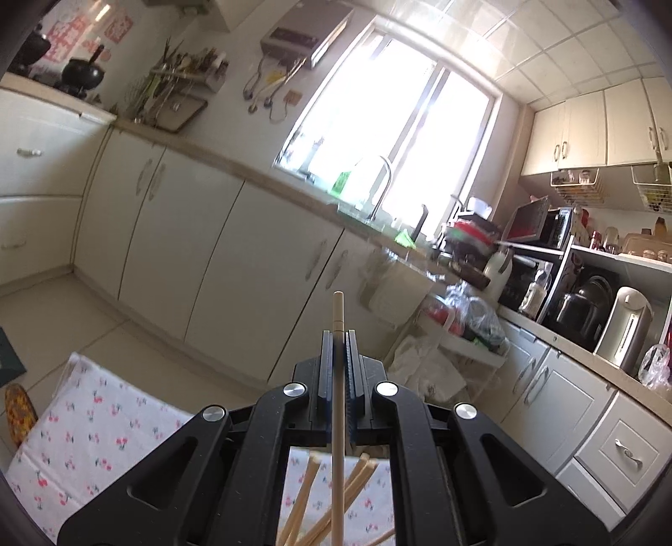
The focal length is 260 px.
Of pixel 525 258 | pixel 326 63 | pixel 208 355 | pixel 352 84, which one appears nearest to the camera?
pixel 208 355

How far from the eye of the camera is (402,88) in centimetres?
135.8

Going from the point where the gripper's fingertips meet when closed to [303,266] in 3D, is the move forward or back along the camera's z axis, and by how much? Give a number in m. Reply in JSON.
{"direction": "forward", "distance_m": 0.731}

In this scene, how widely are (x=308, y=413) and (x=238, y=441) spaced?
0.080 feet

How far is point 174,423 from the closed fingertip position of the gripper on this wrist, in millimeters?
278

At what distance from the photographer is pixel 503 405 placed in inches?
27.34

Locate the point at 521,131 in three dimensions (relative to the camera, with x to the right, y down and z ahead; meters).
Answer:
(1.330, -1.013, 1.276)

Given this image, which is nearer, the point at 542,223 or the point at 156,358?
the point at 156,358

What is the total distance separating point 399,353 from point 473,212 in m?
0.85

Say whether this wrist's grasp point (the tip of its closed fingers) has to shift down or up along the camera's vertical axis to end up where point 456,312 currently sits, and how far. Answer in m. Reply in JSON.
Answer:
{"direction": "down", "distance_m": 0.085}

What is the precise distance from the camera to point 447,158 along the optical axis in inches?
57.74

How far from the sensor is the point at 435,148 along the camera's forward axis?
4.750 ft

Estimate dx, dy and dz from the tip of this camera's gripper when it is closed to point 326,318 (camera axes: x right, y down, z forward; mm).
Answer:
(-25, 123, 768)

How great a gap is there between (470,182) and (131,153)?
6.007ft

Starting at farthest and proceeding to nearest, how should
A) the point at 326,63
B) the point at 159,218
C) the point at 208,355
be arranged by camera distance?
1. the point at 326,63
2. the point at 208,355
3. the point at 159,218

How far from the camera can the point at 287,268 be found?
859 mm

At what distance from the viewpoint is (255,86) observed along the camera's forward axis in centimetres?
116.1

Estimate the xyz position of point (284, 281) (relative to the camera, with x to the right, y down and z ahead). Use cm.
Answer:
(-16.8, 2.6, 86.6)

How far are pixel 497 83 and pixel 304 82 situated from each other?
4.704ft

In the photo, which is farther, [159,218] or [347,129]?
[347,129]

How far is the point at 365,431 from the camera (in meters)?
0.07

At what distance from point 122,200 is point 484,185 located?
1943mm

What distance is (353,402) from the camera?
76 mm

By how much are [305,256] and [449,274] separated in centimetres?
51.5

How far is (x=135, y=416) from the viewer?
0.682ft

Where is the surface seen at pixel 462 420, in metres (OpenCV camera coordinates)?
(0.038, 0.043, 0.060)

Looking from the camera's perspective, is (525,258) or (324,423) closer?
(324,423)
